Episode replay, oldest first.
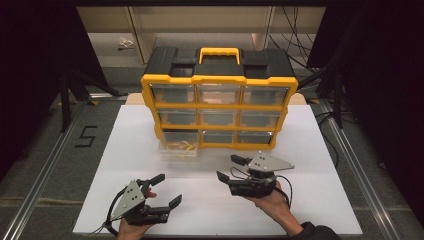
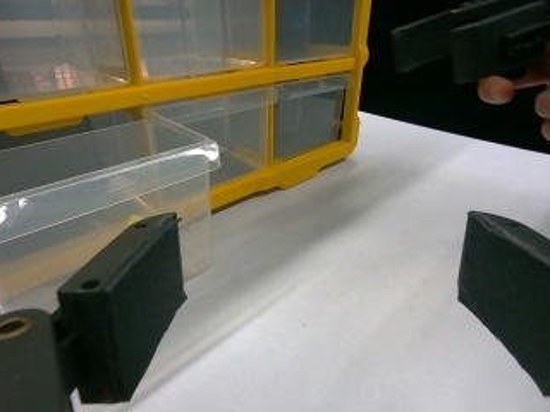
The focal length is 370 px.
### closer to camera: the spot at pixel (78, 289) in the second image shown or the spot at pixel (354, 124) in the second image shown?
the spot at pixel (78, 289) in the second image shown

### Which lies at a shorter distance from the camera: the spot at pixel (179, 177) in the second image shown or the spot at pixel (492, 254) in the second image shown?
the spot at pixel (492, 254) in the second image shown

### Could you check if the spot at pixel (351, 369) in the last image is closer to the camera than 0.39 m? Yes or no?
yes

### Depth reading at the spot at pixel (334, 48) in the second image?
0.379 m

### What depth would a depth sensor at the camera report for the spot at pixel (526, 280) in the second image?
0.064 m

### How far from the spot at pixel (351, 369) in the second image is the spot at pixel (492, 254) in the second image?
0.155 m

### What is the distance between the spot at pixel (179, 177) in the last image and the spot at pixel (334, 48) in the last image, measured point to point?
0.259 m

